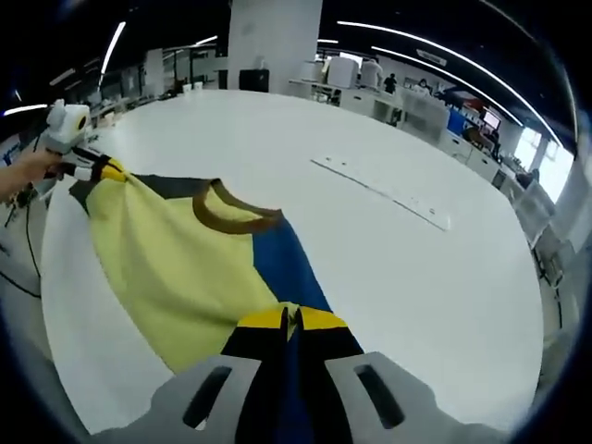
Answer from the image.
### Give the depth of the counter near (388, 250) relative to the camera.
22.6 cm

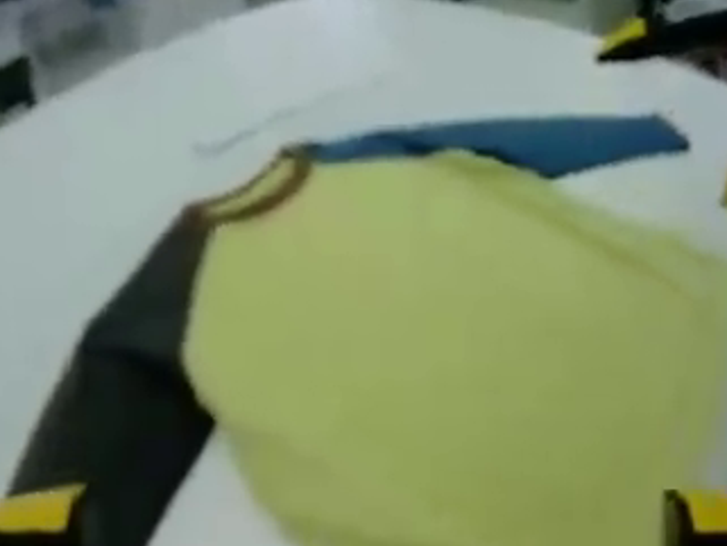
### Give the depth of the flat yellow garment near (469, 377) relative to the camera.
27.7 cm

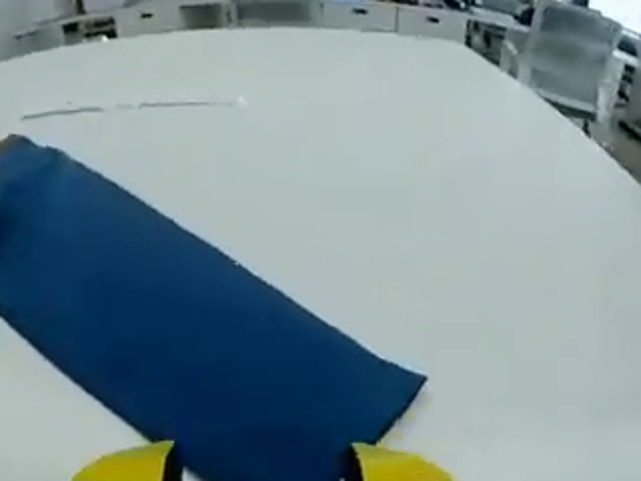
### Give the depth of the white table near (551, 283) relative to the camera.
22.0 cm

